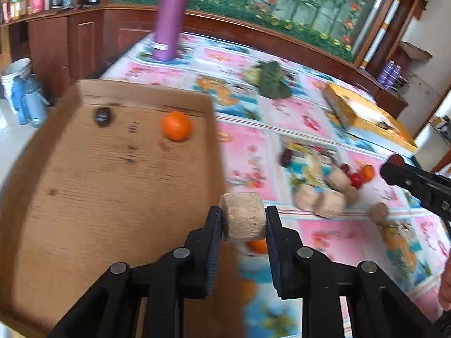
Is the small dark fruit located at 102,116's center x pixel coordinate greater than the red tomato located at 356,179's?
No
Turned a quarter turn clockwise, would the beige cork-like cylinder located at 243,216 sit above the red tomato located at 356,179 in the picture?
Yes
Ranking the objects by how close they appear to the image's bottom edge, closest first, does the small dark fruit located at 102,116 rank above the red tomato located at 356,179?
No
Comparing closeness to the camera, which of these claims is a mistake: the red tomato located at 356,179 is nearer or the beige cork-like cylinder located at 243,216 is nearer?
The red tomato is nearer
Suppose the image is rotated 180 degrees. Which of the red tomato located at 356,179 or the small dark fruit located at 102,116 would end up nearer the top edge?
The red tomato
If sunlight bounced off a mirror at the beige cork-like cylinder located at 243,216 and landed on the small dark fruit located at 102,116, which way in the frame would the reflected light travel, right or left?
Left
